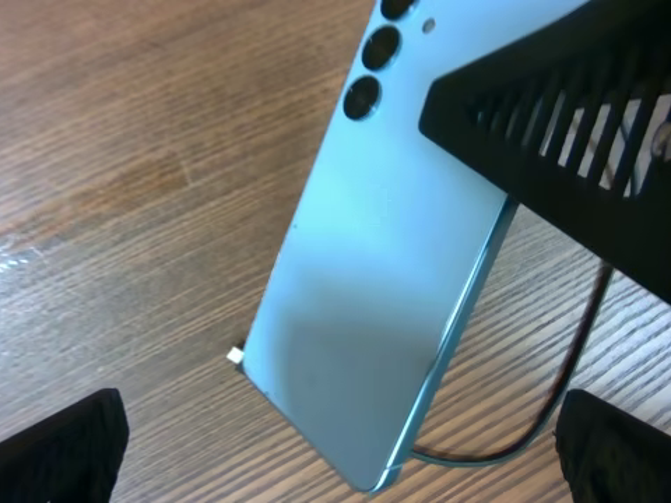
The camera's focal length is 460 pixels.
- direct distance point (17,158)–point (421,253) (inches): 6.8
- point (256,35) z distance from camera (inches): 7.9
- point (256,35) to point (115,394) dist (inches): 6.5
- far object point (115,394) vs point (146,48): point (146,48)
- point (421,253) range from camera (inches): 4.6
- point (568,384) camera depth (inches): 9.6
